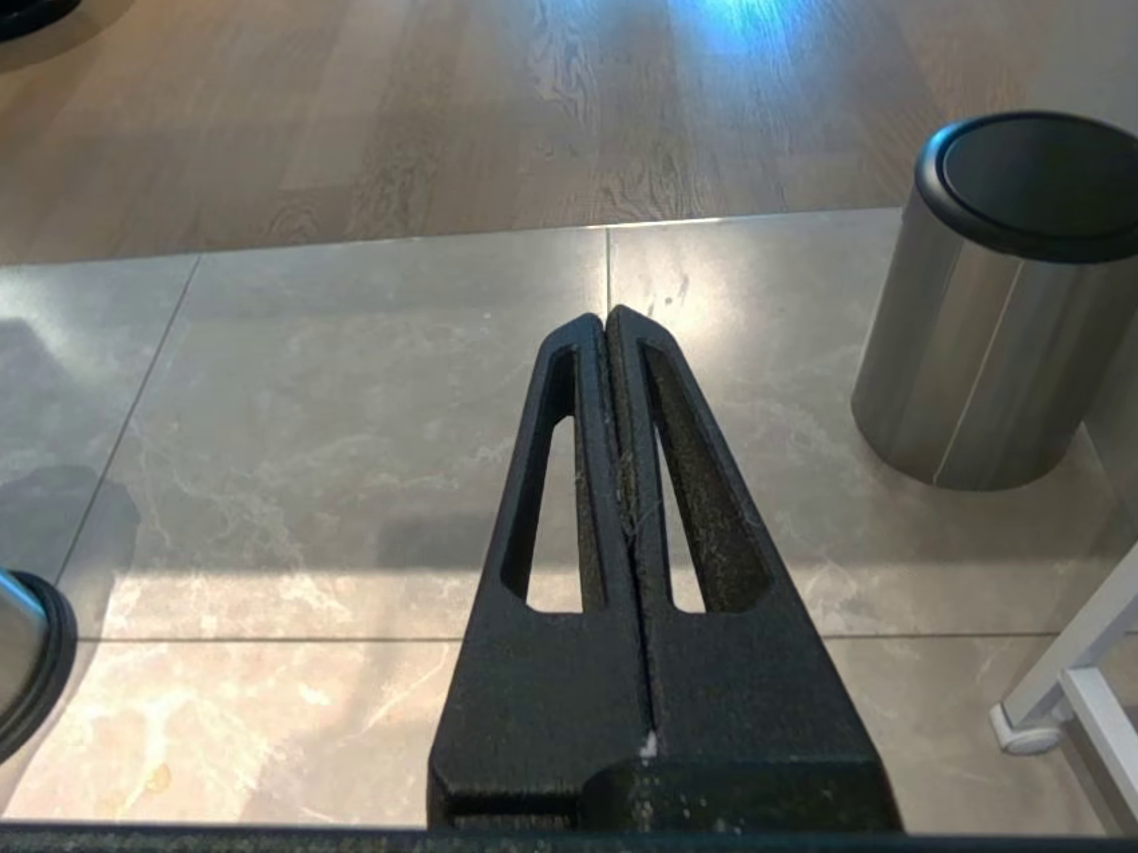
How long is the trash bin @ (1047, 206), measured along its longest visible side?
358 mm
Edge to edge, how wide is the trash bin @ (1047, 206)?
202 mm
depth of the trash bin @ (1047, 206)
688 mm
